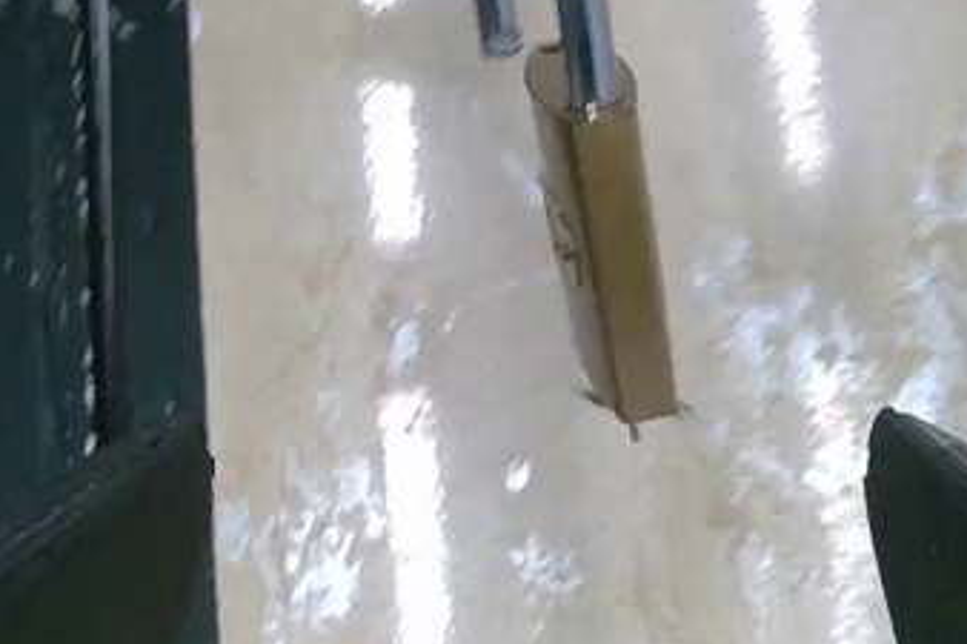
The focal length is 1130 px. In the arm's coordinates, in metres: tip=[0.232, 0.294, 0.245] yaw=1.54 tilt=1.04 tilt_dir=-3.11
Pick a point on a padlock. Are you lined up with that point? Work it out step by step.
Padlock: pixel (585, 93)
Going straight down, the gripper lands at: (609, 470)
Gap right in the image ≈ 0.006 m (as if seen from straight overhead; perspective puts the point's pixel left of the landing spot)
Gap up in the image ≈ 0.050 m
Image right, in the arm's axes = (cos(yaw), sin(yaw)) = (cos(1.54), sin(1.54)) = (0.031, 1.000)
Image up, in the arm's axes = (-sin(yaw), cos(yaw)) = (-1.000, 0.031)
Move = gap right × image right + gap up × image up = 0.006 × (0.031, 1.000) + 0.050 × (-1.000, 0.031) = (-0.050, 0.008) m
Goal = tip + move = (0.232, 0.294) + (-0.050, 0.008) = (0.182, 0.302) m
Distance to move = √((-0.050)² + 0.008²) = 0.051 m
Lined up (within 0.02 m)? 0.051 ≥ 0.02, so no
